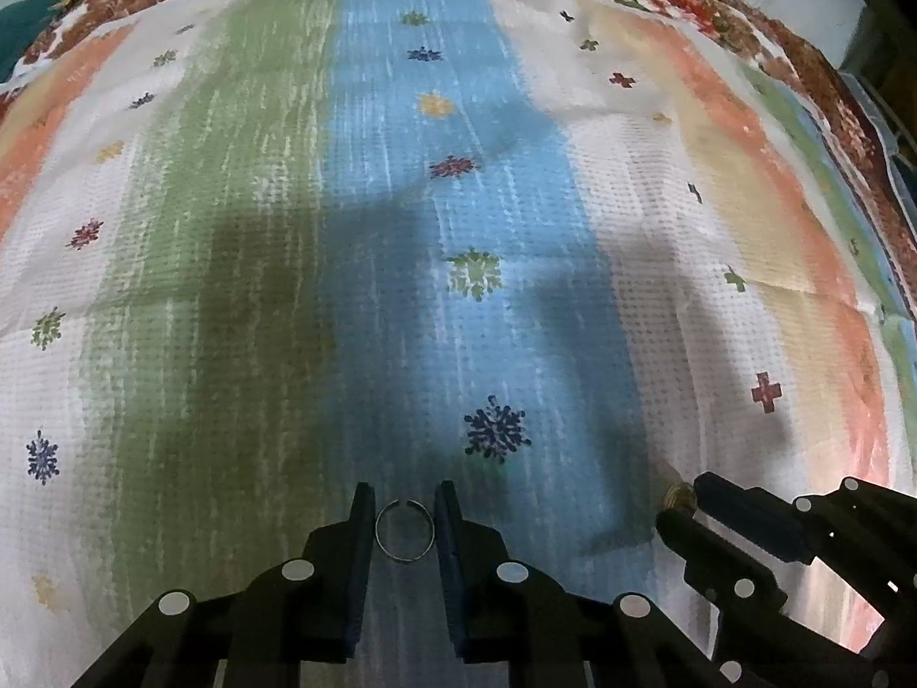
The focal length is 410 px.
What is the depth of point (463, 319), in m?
0.14
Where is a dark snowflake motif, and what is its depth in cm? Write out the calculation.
Pixel: (496, 431)
Edge pixels: (497, 402), (498, 459)
Span in the image = √((498 − 497)² + (459 − 402)²) = 57 px
Actual span ≈ 1.9 cm
Depth = focal length × actual span / span in the image = 410 × 1.9 / 57 = 13.7 cm
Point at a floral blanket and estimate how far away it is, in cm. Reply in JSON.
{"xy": [263, 244], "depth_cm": 14.8}
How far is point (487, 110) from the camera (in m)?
0.17
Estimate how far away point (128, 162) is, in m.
0.16
